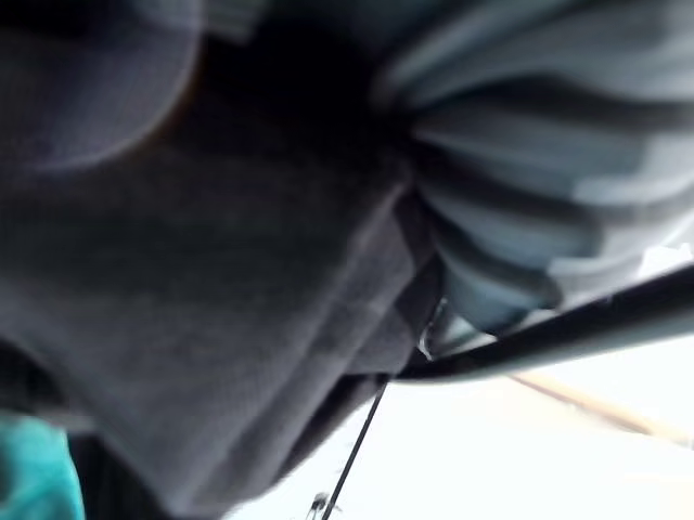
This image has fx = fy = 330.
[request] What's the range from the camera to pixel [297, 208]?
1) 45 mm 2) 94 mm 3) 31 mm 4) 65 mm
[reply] 4)
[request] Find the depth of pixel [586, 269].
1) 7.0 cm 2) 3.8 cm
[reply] 1)
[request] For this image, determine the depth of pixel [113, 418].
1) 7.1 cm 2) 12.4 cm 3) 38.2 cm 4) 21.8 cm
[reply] 1)
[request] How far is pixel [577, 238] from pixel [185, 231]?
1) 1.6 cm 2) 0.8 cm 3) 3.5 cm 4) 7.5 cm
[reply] 4)
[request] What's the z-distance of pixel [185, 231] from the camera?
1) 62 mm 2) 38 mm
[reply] 1)
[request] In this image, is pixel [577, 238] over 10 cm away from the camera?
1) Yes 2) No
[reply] 2)
